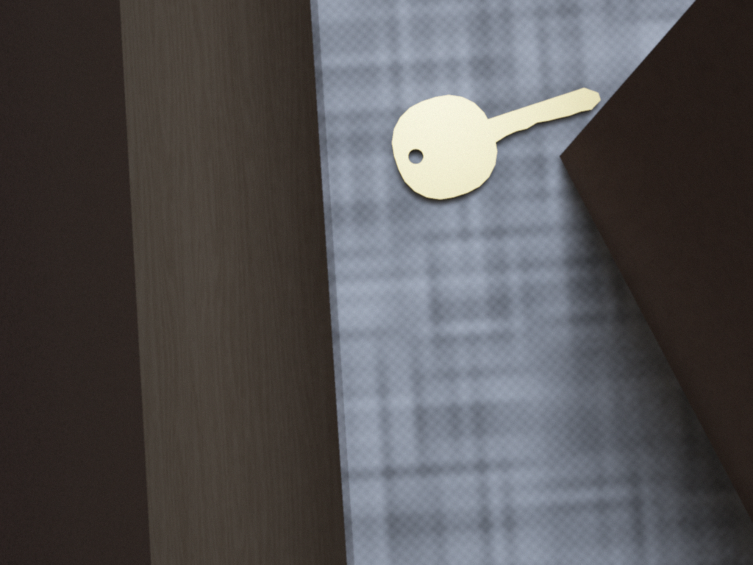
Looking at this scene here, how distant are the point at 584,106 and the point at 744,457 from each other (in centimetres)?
9.6

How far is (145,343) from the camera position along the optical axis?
105.8 centimetres

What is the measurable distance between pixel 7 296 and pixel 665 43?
0.560 m

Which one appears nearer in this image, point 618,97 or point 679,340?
point 618,97

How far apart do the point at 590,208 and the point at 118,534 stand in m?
0.696

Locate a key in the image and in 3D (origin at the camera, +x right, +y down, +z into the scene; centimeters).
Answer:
(466, 140), at (2.3, -3.6, 31.6)

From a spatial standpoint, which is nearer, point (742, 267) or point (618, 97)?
point (742, 267)

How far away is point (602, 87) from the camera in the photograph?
1.051 feet

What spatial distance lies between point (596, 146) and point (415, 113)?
5.7cm

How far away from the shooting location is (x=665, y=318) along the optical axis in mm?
295

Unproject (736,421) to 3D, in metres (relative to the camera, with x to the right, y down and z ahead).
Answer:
(0.081, 0.031, 0.278)

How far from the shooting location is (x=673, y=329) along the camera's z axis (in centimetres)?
29.3

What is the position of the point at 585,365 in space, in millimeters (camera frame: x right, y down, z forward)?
(54, 21, 316)

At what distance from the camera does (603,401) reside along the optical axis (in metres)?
0.316

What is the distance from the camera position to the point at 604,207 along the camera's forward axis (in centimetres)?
29.8

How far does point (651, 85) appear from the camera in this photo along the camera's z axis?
8.57 inches

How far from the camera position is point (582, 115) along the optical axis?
1.050ft

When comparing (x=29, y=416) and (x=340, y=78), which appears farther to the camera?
(x=29, y=416)
